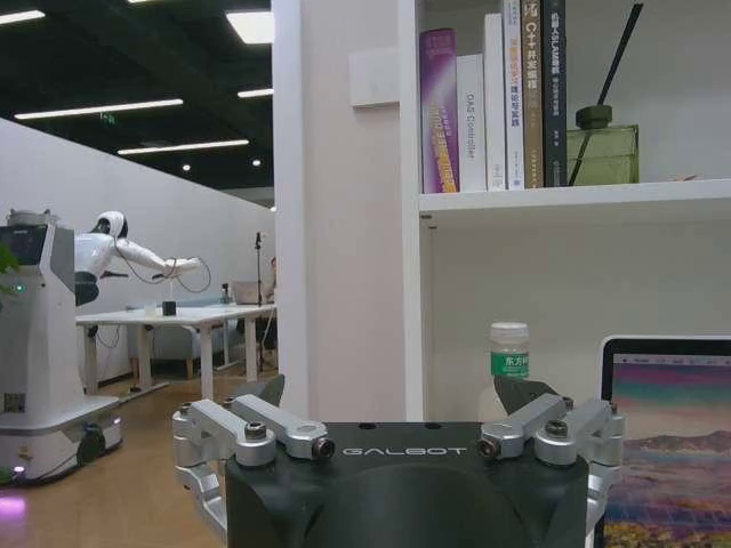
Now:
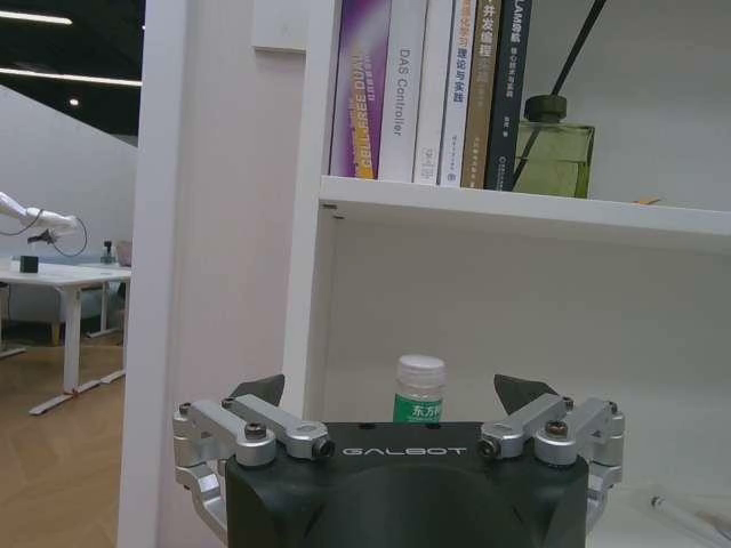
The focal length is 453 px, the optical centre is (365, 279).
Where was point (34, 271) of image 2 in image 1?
[173, 314]
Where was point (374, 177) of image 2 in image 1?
[457, 191]
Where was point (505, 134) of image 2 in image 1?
[556, 143]
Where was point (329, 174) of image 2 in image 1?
[423, 193]
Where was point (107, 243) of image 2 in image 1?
[225, 285]
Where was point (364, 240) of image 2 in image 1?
[455, 244]
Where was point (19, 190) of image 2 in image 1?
[155, 247]
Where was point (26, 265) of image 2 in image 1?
[167, 309]
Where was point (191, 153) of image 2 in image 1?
[313, 194]
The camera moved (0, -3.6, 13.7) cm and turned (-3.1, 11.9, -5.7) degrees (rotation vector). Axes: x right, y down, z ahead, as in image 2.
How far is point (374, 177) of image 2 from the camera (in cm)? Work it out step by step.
In image 1: (457, 191)
Lens distortion: small
With the camera's turn undone = (457, 191) rotated by (3.1, -11.9, 5.7) degrees = (372, 172)
Shift in y = 172 - 177 = -5 px, too small to triangulate
Depth by eye ≈ 39.6 cm
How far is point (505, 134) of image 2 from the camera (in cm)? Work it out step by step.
In image 1: (556, 143)
Lens distortion: small
With the camera's turn undone = (556, 143) rotated by (3.1, -11.9, 5.7) degrees = (468, 140)
Shift in x = 468 - 505 = -37 px
Pixels from centre = 468 - 365 = 103 px
Depth = (focal length · move right - pixels from centre · move ahead) / shift = (453 · 0 - 103 · 13.7) / (-37) = (0 - 1411.1) / (-37) = -1411.1 / (-37) = 38.1 cm
